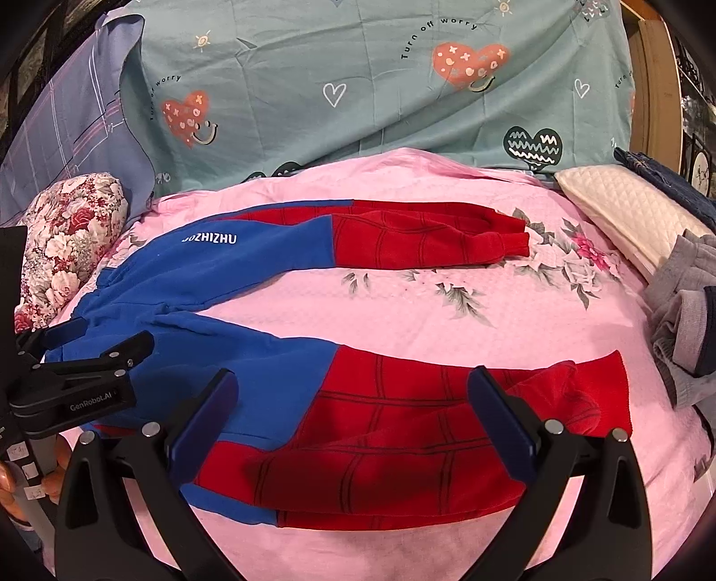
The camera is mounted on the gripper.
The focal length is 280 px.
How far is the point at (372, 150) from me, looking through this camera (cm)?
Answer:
It's 48 centimetres away.
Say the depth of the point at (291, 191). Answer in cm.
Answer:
About 42 centimetres from the camera.
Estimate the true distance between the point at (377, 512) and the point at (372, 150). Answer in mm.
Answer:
Around 536 millimetres.
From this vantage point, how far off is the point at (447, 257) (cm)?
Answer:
About 28 centimetres.
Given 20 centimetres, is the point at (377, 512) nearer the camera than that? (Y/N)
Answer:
Y
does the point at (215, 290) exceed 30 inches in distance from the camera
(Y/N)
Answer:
N
